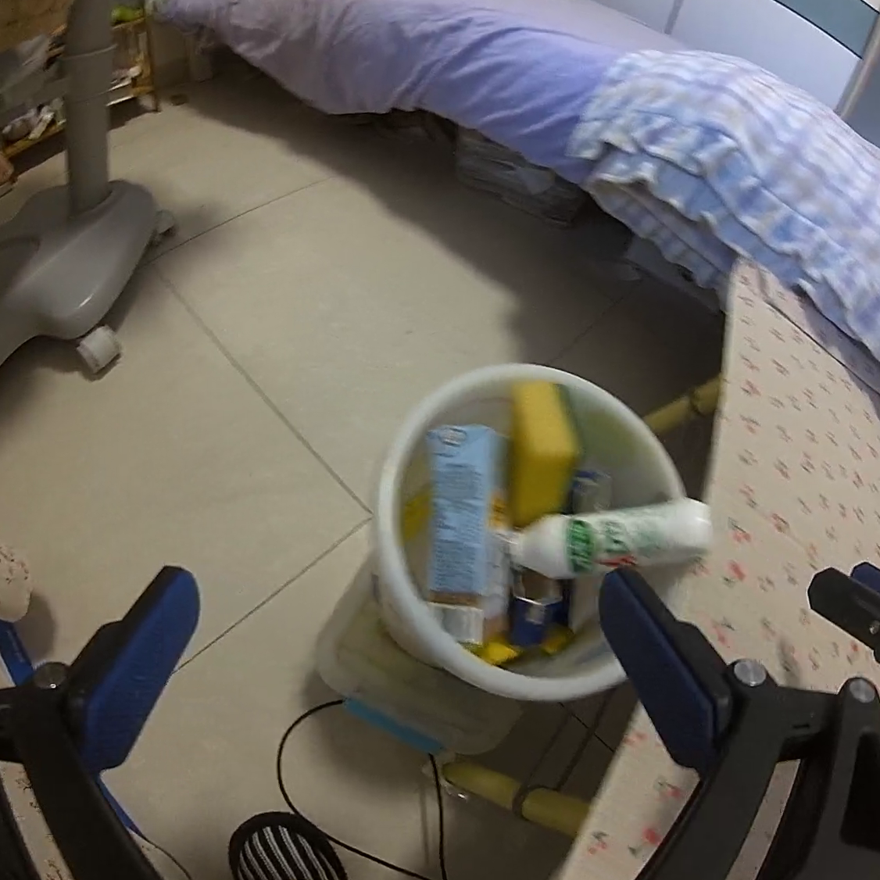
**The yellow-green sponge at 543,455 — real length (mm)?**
80 mm

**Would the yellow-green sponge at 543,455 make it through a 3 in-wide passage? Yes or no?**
yes

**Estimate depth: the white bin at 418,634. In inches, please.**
7.9 in

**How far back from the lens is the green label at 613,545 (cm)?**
23.1 cm

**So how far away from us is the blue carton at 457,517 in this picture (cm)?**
25.2 cm

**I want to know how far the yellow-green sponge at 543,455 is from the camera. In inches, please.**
9.6 in

